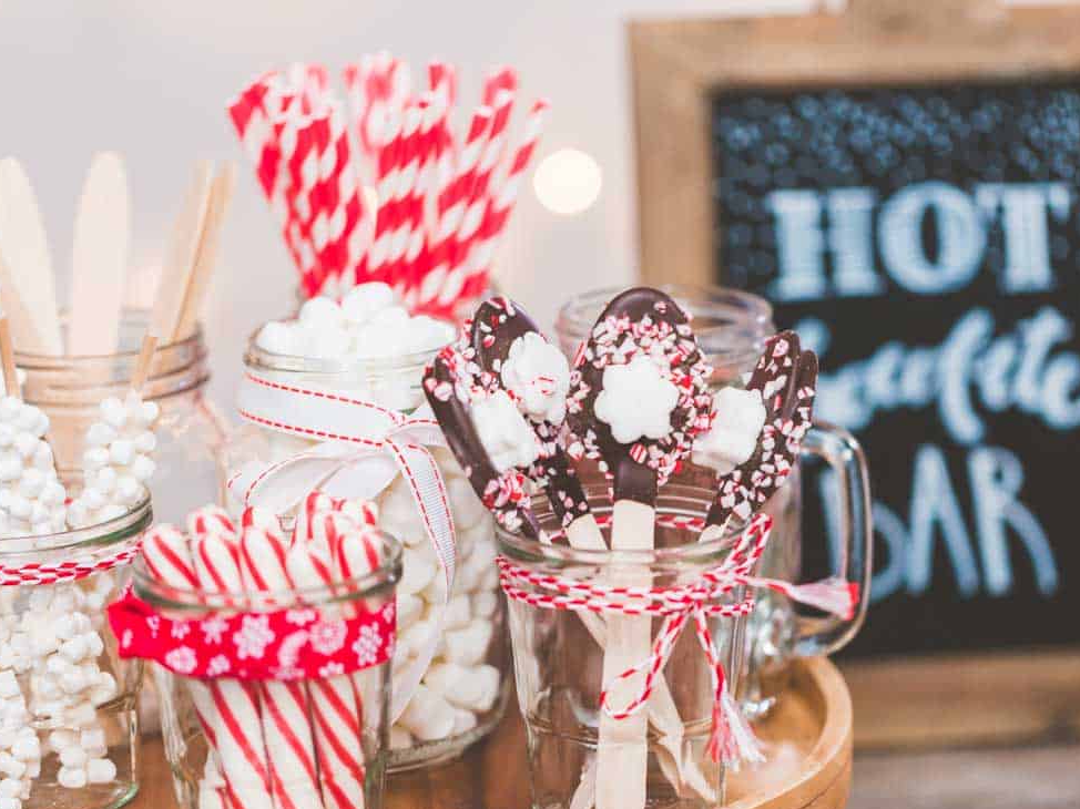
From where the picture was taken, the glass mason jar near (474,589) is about 30.7 in away.
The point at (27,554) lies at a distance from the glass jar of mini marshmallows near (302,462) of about 3.5 in.
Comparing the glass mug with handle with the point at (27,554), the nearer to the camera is the point at (27,554).
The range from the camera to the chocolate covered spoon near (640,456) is 27.6 in.
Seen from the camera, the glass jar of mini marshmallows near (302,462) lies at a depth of 29.5 in.
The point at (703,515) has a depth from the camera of 29.1 in.
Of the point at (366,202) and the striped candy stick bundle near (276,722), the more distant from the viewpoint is the point at (366,202).
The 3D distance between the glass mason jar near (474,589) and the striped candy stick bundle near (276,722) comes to 4.2 in.
